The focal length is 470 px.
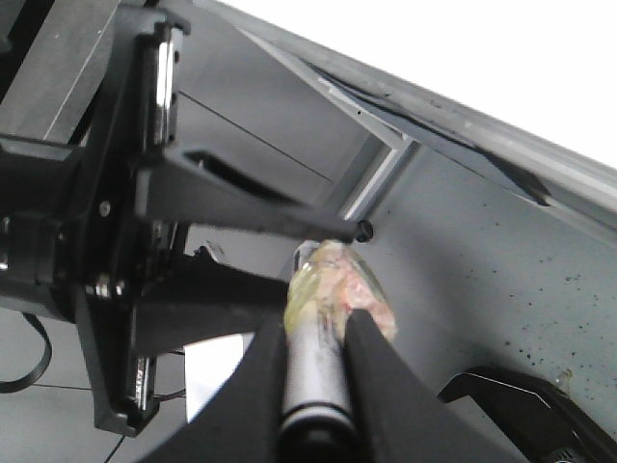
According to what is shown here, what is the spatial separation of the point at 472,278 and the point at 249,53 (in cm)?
72.5

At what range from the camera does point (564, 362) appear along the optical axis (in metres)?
0.946

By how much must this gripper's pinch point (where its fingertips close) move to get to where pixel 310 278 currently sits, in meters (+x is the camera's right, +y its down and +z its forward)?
(-0.001, -0.016, 0.015)

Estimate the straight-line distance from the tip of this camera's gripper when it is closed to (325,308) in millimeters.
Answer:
11

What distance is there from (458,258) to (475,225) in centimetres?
9.4

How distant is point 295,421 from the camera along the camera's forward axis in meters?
0.080

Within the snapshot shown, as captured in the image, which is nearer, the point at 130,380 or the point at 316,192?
the point at 130,380

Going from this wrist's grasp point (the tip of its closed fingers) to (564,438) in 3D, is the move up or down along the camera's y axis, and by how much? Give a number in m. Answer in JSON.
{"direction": "down", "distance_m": 0.352}

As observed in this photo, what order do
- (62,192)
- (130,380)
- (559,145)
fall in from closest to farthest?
(62,192), (130,380), (559,145)

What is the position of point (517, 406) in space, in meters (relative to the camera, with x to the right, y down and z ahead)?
(0.384, 0.347, 0.893)

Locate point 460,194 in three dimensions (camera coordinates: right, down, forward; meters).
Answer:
(0.384, -0.070, 1.228)

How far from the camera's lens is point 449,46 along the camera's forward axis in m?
0.261

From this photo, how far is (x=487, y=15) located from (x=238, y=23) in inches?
14.33

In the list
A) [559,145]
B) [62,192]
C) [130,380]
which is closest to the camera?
[62,192]

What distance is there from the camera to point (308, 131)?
1193mm

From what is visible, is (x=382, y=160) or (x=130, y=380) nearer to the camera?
(x=130, y=380)

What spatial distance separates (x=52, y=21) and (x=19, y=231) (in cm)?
84.4

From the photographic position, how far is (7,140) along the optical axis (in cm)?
17.4

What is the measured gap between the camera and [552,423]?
0.861 meters

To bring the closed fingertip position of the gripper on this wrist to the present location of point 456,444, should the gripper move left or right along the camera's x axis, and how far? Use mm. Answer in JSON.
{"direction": "right", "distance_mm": 18}

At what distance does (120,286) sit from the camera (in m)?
0.171

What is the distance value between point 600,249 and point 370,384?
1.052 meters

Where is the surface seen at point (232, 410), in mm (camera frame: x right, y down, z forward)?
(-12, 30, 74)

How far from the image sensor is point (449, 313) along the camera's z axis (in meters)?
1.150

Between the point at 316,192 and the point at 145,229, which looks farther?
the point at 316,192

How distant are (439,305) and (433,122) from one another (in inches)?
37.23

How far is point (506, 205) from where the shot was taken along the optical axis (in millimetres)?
1134
